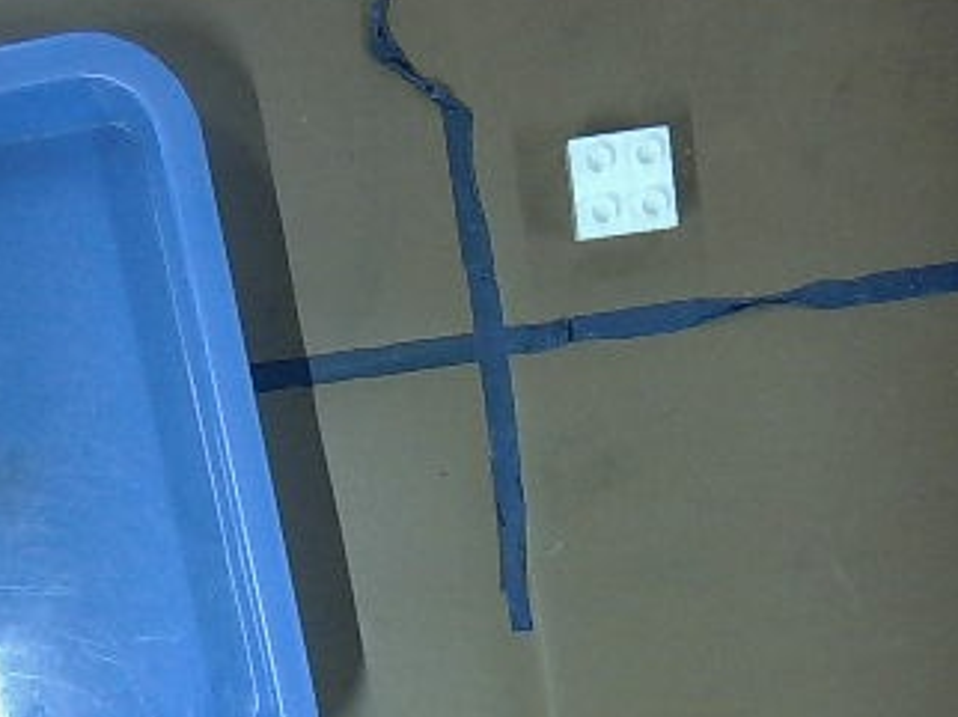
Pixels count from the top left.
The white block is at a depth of seventeen inches.
